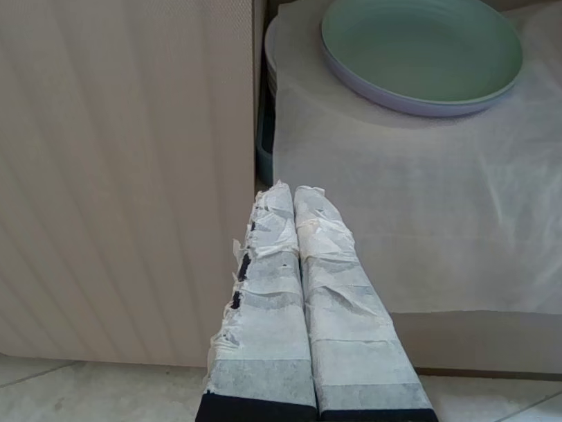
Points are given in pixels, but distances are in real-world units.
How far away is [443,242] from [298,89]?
0.637 ft

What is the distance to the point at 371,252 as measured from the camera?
1.451ft

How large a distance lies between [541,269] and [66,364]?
67.8 cm

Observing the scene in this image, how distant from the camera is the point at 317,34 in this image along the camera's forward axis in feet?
1.537

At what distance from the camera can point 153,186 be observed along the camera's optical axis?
1.221 ft

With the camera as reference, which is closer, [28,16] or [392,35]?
[28,16]

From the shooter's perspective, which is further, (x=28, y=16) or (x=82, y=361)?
(x=82, y=361)

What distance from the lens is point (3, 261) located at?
1.518 ft

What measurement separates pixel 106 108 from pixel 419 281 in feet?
1.105

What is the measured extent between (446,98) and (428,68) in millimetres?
50

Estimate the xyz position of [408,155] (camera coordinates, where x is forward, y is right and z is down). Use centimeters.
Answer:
(39.2, 10.8, -4.7)

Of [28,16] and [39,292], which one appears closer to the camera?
[28,16]

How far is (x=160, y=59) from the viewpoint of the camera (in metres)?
0.288

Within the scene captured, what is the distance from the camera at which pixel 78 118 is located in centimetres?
32.3

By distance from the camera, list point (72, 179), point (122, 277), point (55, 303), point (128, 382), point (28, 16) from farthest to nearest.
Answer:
point (128, 382) > point (55, 303) > point (122, 277) > point (72, 179) > point (28, 16)

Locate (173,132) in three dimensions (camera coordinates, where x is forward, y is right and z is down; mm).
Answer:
(331, -79, -57)

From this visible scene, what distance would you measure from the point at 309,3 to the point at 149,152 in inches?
11.09

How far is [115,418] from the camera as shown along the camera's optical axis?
2.162ft

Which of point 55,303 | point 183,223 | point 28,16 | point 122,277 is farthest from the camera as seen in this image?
point 55,303

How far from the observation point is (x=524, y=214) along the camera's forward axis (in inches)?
16.08

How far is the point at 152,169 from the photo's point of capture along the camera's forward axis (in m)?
0.359

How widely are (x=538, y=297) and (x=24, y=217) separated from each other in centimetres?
51.3

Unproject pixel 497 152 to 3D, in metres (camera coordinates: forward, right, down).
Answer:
(0.399, 0.185, -0.049)
